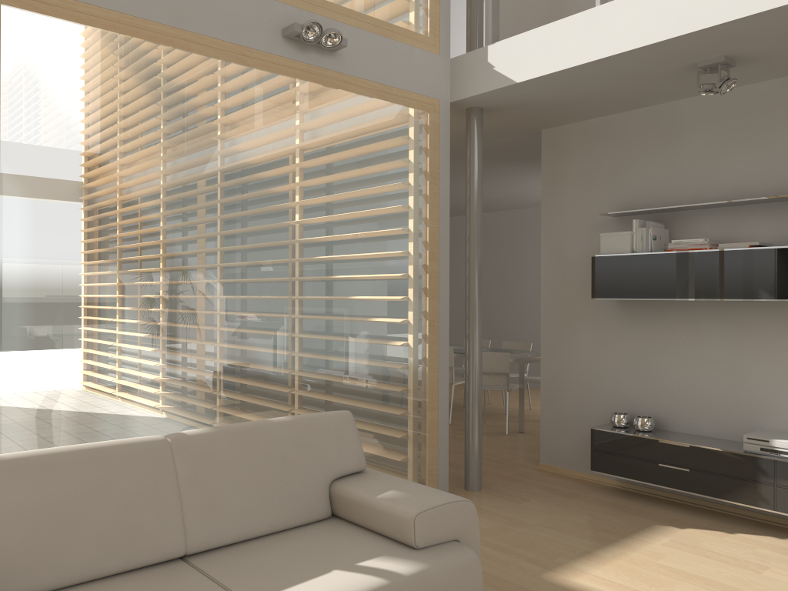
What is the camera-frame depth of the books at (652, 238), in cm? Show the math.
Edges: (654, 222), (654, 251)
Actual size across the line of sight ≈ 20.1 cm
Apparent size = 251 - 222 = 29 px
Focal length ≈ 680 px
Depth = focal length · actual size / apparent size = 680 · 20.1 / 29 = 471.3 cm
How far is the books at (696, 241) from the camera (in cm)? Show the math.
Edges: (670, 241), (713, 240)
Actual size across the line of sight ≈ 27.5 cm
Apparent size = √((713 - 670)² + (241 - 240)²) = 43 px
Depth = focal length · actual size / apparent size = 680 · 27.5 / 43 = 434.9 cm
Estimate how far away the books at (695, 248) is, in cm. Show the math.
Edges: (666, 249), (717, 247)
Actual size across the line of sight ≈ 32.9 cm
Apparent size = √((717 - 666)² + (249 - 247)²) = 51 px
Depth = focal length · actual size / apparent size = 680 · 32.9 / 51 = 438.7 cm
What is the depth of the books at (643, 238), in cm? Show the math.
Edges: (641, 219), (641, 252)
Actual size across the line of sight ≈ 22.6 cm
Apparent size = 252 - 219 = 33 px
Depth = focal length · actual size / apparent size = 680 · 22.6 / 33 = 465.7 cm
